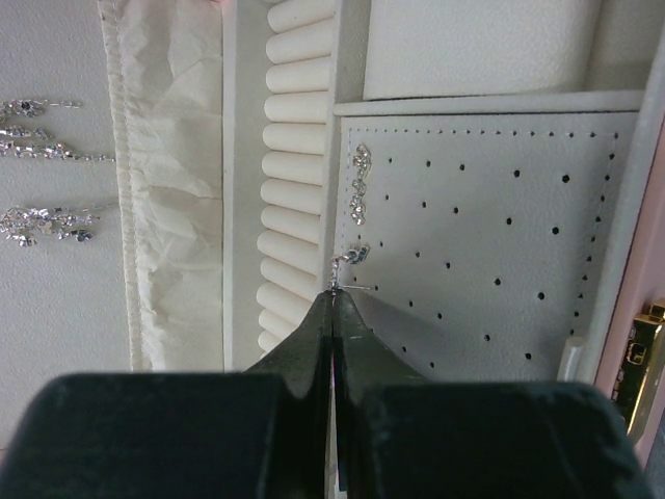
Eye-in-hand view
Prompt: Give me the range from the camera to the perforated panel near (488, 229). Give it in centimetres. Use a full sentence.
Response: In this image, the depth of the perforated panel near (488, 229) is roughly 10.9 cm.

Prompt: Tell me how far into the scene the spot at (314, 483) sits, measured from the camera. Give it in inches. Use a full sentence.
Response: In this image, the depth of the spot at (314, 483) is roughly 2.7 in.

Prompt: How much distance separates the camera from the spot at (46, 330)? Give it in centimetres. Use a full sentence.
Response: Measured from the camera, the spot at (46, 330) is 19.6 cm away.

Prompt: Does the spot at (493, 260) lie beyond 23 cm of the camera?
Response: No.

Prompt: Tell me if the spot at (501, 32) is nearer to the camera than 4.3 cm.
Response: No.

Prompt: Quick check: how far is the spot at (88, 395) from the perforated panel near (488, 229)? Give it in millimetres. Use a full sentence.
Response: The straight-line distance between the spot at (88, 395) and the perforated panel near (488, 229) is 99 mm.

